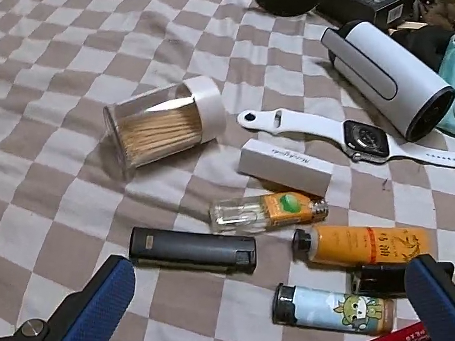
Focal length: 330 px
<question>Laying a cloth over one half of the frame, right or left, which half leaves the small white box at (298,171) uncovered?
[1] right
[2] left</question>
<answer>2</answer>
<question>If the camera panned left, would the cartoon-printed lighter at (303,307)'s distance from the centre of the view grow?
[1] yes
[2] no</question>
<answer>1</answer>
<question>Which side of the image is free of the cartoon-printed lighter, right or left?
[1] left
[2] right</question>
<answer>1</answer>
